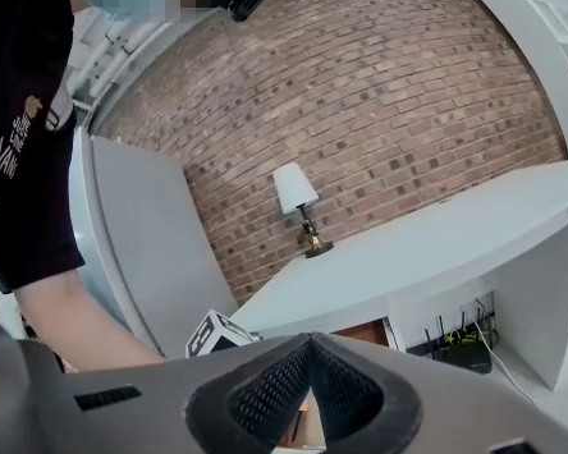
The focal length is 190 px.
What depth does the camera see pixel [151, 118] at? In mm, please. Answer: 1203 millimeters
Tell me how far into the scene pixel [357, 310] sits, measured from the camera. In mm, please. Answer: 336 millimeters
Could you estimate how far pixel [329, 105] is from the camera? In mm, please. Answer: 847 millimeters
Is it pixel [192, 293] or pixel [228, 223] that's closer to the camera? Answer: pixel [192, 293]
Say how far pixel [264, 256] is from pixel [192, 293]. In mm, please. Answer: 395 millimeters
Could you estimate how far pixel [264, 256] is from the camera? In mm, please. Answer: 1019 millimeters
